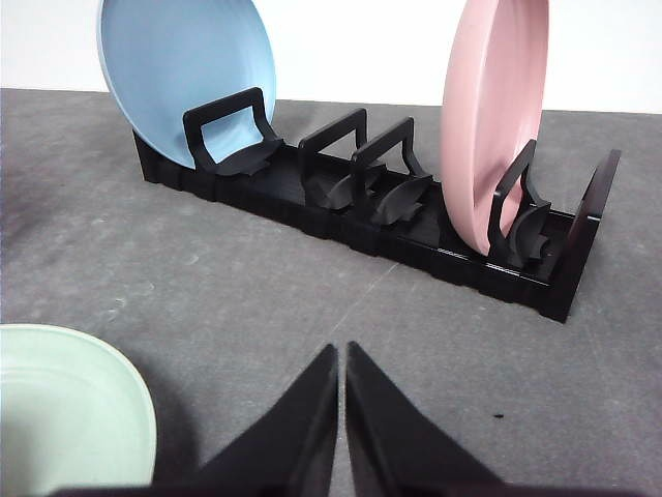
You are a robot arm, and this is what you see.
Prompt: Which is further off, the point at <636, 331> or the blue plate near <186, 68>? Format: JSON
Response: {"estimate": "blue plate near <186, 68>"}

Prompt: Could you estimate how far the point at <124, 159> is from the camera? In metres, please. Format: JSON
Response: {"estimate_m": 0.515}

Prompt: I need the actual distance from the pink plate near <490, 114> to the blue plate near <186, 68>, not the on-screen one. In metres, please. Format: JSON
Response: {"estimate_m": 0.286}

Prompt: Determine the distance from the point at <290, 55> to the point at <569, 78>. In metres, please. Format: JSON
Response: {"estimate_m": 0.389}

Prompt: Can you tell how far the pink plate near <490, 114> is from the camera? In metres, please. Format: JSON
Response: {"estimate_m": 0.362}

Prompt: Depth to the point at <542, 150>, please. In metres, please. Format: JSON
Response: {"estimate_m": 0.546}

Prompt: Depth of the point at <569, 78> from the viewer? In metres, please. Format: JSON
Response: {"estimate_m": 0.645}

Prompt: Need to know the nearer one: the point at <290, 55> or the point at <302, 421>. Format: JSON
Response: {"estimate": "point at <302, 421>"}

